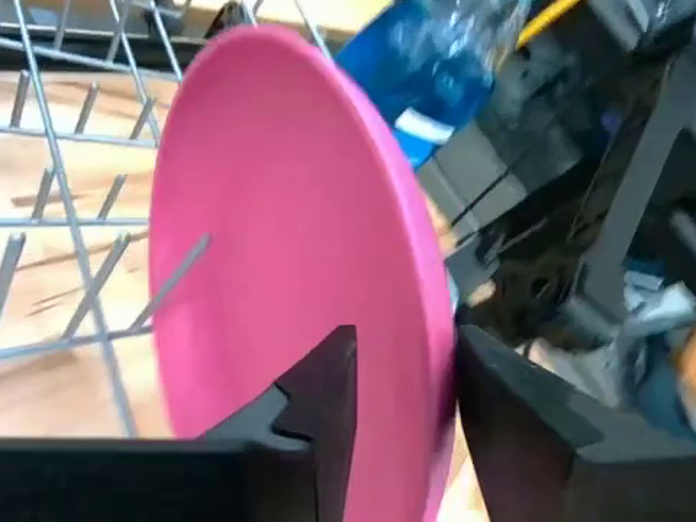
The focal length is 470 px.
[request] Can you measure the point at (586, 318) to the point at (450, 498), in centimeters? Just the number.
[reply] 17.5
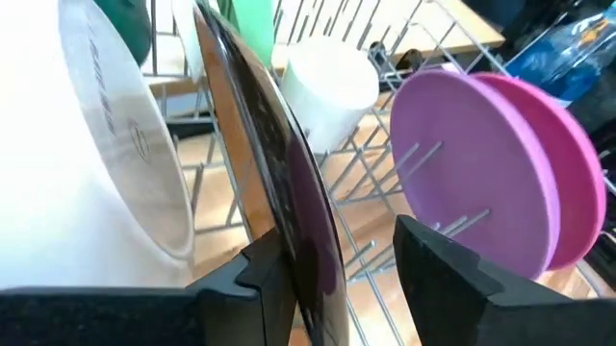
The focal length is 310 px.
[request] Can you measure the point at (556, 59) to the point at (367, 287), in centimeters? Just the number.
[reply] 35.5
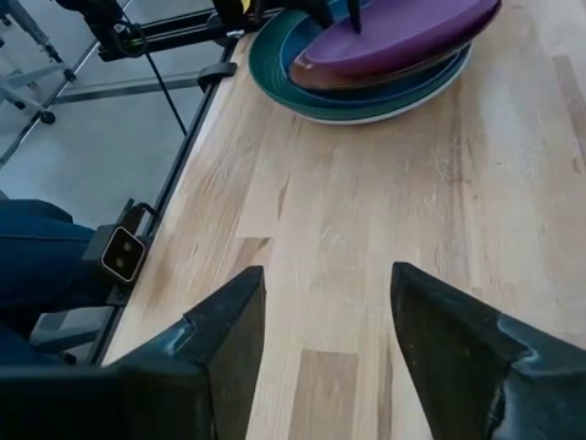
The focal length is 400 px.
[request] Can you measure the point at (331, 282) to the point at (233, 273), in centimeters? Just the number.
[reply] 9.4
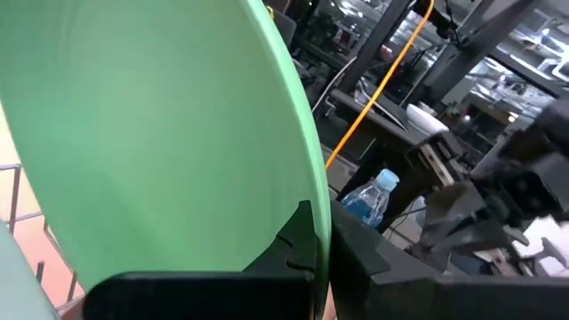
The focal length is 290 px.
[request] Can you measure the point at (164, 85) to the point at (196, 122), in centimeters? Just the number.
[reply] 2.1
